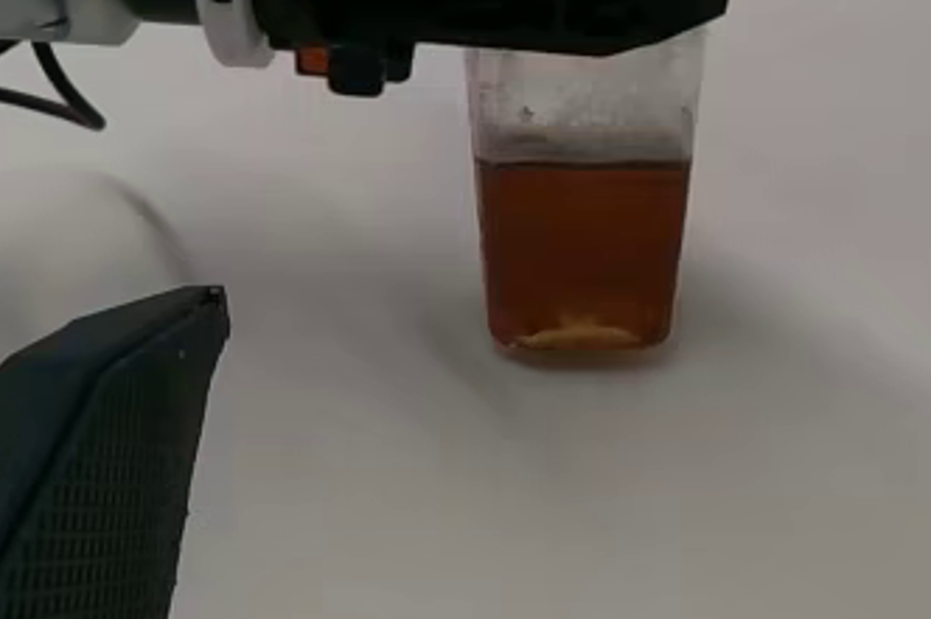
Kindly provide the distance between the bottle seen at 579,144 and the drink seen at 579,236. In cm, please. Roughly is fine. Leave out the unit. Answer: 3
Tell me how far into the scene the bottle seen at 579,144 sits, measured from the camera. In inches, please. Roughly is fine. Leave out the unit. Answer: 10
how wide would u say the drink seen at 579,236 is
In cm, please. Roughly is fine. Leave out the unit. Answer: 5
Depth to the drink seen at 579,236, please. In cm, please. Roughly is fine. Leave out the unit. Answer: 28
